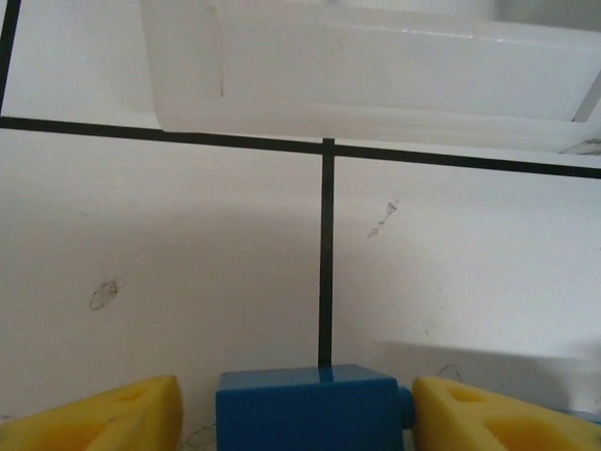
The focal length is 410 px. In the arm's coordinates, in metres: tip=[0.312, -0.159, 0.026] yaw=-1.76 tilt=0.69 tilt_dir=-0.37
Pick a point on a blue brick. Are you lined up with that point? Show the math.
Blue brick: pixel (311, 425)
Going straight down, the gripper lands at: (294, 395)
Error right in the image ≈ 0.001 m
Error up in the image ≈ -0.005 m
Image right, in the arm's axes = (cos(yaw), sin(yaw)) = (cos(-1.76), sin(-1.76)) = (-0.188, -0.982)
Image up, in the arm's axes = (-sin(yaw), cos(yaw)) = (0.982, -0.188)
Move = error right · image right + error up · image up = 0.001 · (-0.188, -0.982) + (-0.005) · (0.982, -0.188) = (-0.005, 0.000) m
Target = tip + move = (0.312, -0.159) + (-0.005, 0.000) = (0.307, -0.159) m
Length of the move = √((-0.005)² + 0.000²) = 0.005 m
Lined up (within 0.02 m)? 0.005 < 0.02, so yes
